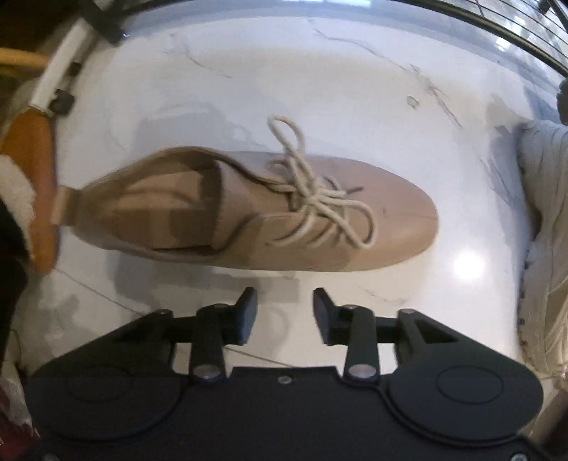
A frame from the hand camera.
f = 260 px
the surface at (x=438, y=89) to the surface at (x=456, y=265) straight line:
18 centimeters
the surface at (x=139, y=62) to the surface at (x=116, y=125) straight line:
10 centimeters
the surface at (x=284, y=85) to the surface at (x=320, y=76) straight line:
4 centimeters
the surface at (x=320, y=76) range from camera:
23 centimeters
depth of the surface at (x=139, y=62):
27 centimeters
